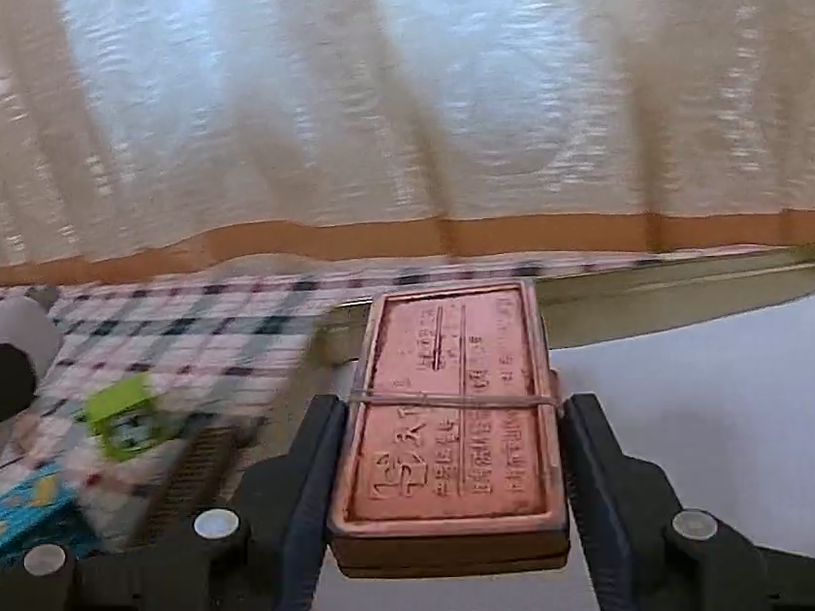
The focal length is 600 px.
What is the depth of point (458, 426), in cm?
10.9
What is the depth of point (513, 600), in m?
0.183
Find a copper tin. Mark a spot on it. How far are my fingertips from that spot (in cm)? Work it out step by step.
Where the fingertips would meet: pixel (455, 420), depth ≈ 12.9 cm
Copper tin: pixel (440, 492), depth ≈ 9.6 cm
Forward = object depth - fingertip depth = 9.6 - 12.9 = -3.3 cm
Right of the fingertips ≈ -0.3 cm
Down from the fingertips ≈ 0.4 cm
Straight-line distance = √(forward² + right² + down²) = √((-3.3)² + (-0.3)² + 0.4²) = 3.3 cm
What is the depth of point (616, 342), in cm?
30.7
